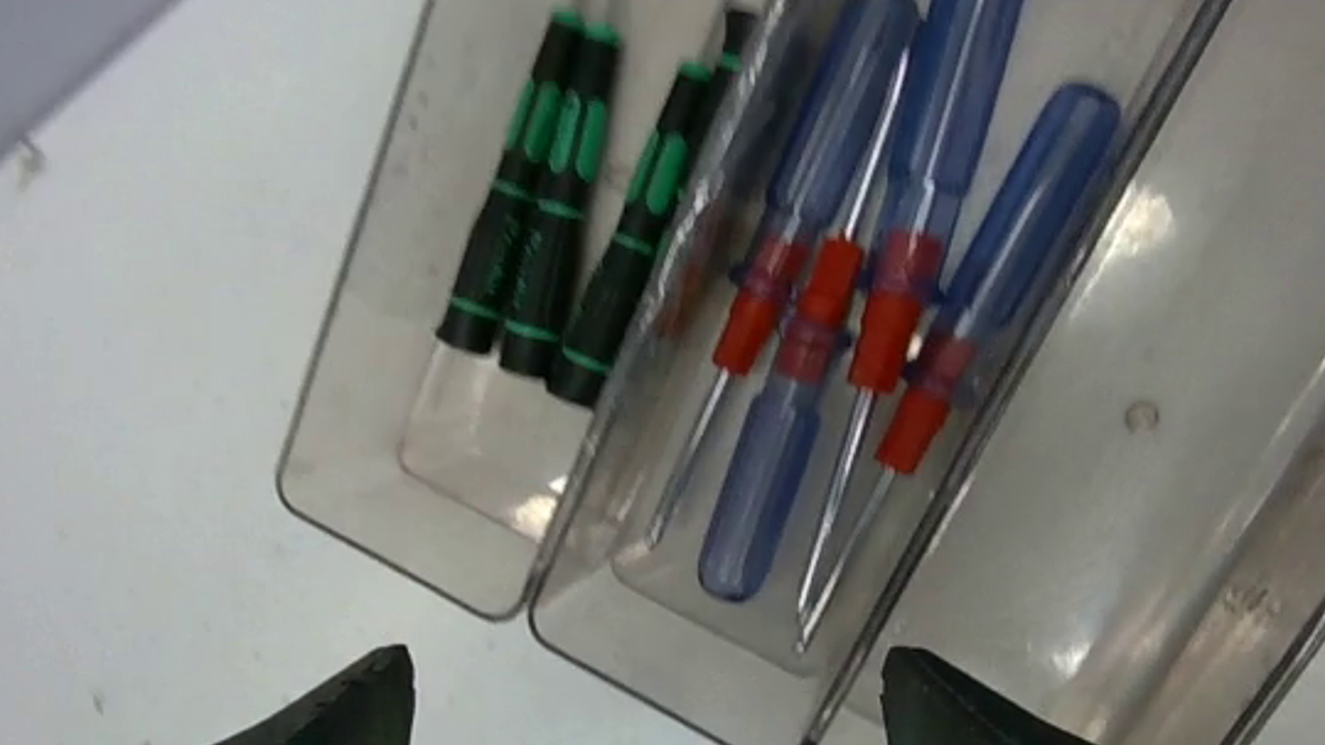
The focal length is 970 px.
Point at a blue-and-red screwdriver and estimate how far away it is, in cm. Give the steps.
Position in the image: (1068, 146)
Edge pixels: (799, 630), (1100, 88)
Size in pixels = √((1100 - 799)² + (630 - 88)²) = 620 px
Real size ≈ 16.5 cm
Depth = focal length · real size / size in pixels = 970 · 16.5 / 620 = 25.8 cm
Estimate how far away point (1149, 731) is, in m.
0.272
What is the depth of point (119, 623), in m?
0.368
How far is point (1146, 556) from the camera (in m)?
0.263
